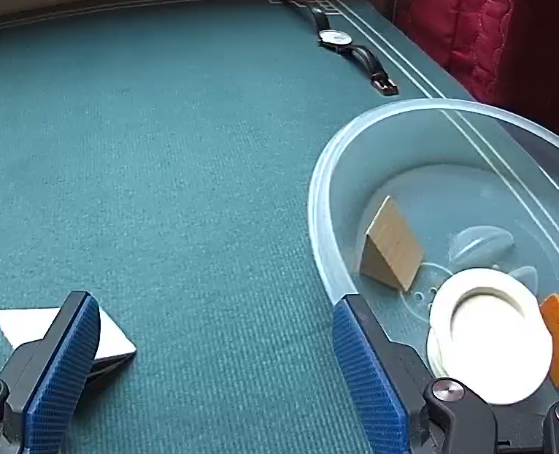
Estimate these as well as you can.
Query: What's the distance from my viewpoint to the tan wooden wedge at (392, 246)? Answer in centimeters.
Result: Approximately 21.9cm.
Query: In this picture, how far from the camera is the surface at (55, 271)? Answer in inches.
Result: It's roughly 8.1in from the lens.
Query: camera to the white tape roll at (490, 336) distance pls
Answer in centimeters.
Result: About 18.7cm from the camera.
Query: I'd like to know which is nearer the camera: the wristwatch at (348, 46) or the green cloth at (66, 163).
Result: I'd say the green cloth.
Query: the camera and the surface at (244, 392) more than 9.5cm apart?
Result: Yes
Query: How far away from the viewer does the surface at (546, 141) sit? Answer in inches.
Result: 10.9in, roughly.
